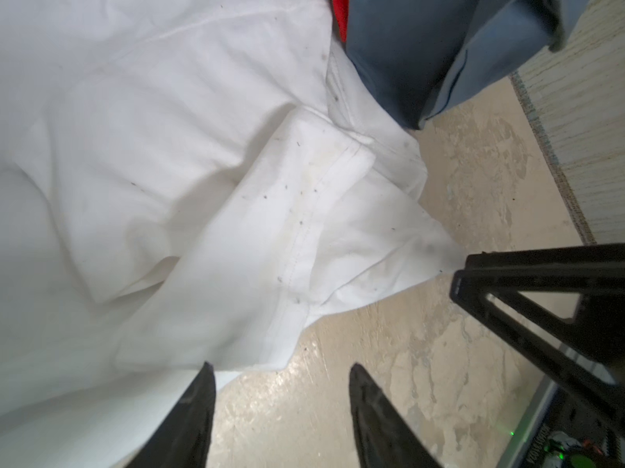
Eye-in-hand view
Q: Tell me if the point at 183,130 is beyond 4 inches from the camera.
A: yep
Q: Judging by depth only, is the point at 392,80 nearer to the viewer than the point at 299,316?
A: nope
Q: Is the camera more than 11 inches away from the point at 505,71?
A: nope
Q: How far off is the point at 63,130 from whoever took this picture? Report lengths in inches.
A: 4.6
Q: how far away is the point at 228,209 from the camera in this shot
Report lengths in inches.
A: 5.2
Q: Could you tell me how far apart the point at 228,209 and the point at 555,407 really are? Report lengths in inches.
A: 14.6
